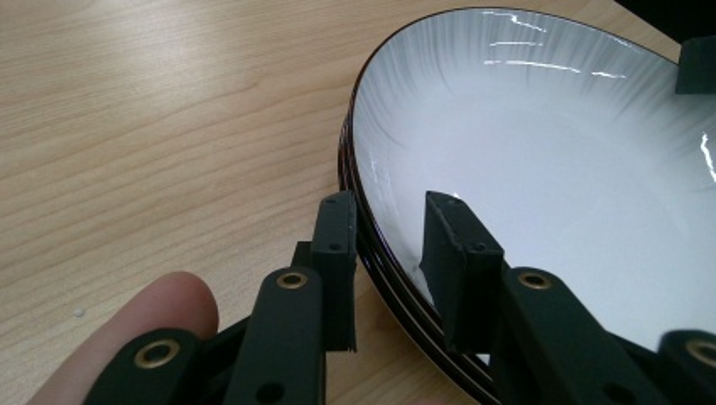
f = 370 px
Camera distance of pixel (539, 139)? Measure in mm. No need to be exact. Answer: ~182 mm
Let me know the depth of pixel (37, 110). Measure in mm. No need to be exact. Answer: ~152 mm
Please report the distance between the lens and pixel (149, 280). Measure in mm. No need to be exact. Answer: ~125 mm
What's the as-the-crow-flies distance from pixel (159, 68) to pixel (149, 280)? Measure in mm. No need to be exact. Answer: ~110 mm
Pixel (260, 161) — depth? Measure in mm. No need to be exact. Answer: ~160 mm
